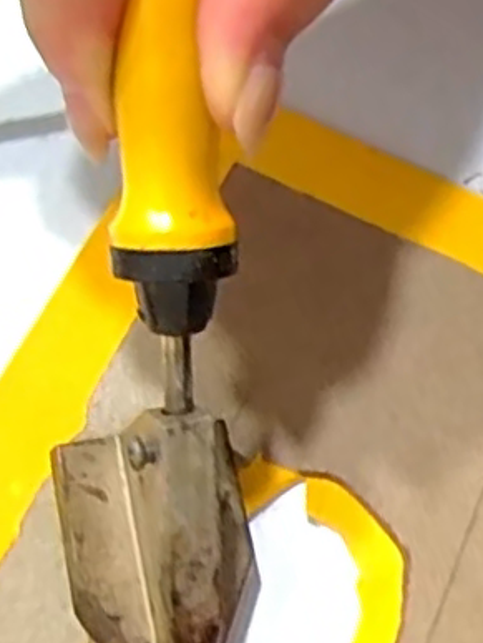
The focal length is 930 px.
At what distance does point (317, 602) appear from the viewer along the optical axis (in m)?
0.190

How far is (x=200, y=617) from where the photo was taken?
0.163 metres

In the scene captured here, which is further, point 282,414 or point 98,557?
point 282,414

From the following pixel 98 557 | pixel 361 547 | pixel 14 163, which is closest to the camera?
pixel 98 557

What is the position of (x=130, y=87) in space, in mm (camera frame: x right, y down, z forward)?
(-17, -37, 144)

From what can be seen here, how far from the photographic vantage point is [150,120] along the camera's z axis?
0.477 ft

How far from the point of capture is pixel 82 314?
0.205 metres

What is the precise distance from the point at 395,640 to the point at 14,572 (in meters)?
0.075

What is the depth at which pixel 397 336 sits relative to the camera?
21.2 cm

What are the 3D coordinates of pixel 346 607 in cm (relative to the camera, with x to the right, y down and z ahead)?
(2.0, 5.6, 18.9)

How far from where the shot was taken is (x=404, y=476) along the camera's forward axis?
0.652 ft

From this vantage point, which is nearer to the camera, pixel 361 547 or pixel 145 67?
pixel 145 67

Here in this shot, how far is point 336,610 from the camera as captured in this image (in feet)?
0.620

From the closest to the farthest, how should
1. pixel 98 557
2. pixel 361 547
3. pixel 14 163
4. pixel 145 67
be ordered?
pixel 145 67
pixel 98 557
pixel 361 547
pixel 14 163

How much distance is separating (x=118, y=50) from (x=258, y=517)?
3.94 inches

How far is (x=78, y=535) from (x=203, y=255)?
0.196 ft

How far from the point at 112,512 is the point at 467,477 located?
0.075 metres

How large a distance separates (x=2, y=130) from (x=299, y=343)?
0.302 feet

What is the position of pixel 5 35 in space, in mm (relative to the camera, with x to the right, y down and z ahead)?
(-56, -68, 216)

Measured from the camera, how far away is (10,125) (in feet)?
0.753

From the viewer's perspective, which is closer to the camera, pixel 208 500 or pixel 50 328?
pixel 208 500

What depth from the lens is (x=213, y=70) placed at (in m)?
0.139

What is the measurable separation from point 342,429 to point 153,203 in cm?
7.6
